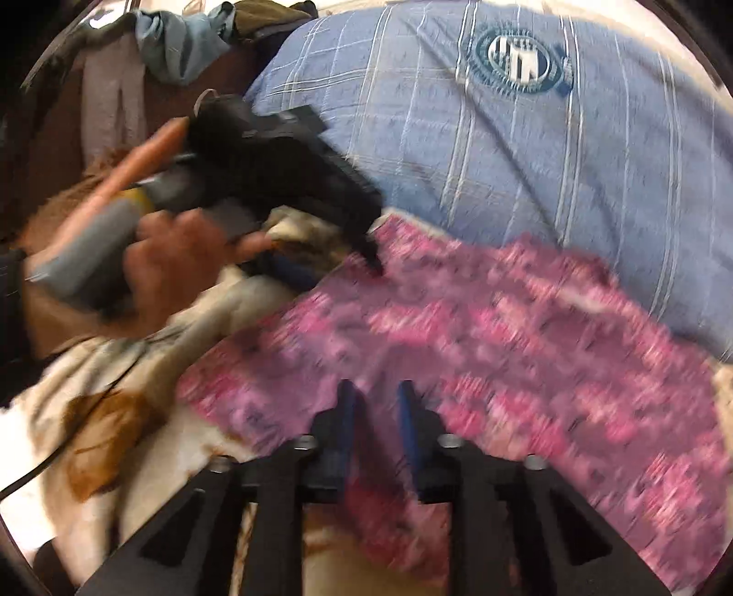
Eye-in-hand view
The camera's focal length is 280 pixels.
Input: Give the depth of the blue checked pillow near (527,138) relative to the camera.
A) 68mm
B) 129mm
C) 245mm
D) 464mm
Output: C
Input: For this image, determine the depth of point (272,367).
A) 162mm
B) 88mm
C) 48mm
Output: A
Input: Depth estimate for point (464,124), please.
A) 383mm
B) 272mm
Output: B
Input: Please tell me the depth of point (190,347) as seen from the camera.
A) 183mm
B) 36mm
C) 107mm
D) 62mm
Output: A
